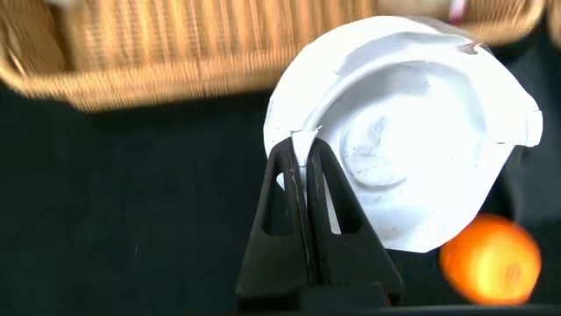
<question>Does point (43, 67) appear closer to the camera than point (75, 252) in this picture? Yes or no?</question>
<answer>Yes</answer>
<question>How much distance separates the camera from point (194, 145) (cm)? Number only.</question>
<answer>26.3</answer>
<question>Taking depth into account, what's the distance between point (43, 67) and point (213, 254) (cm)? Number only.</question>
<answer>20.2</answer>
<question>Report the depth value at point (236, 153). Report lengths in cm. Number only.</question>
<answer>26.7</answer>
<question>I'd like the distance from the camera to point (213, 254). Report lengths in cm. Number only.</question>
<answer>26.3</answer>
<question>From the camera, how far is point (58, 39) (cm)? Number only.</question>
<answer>23.3</answer>
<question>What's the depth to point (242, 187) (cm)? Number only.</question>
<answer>26.7</answer>
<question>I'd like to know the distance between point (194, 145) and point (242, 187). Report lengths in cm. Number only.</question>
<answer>5.9</answer>
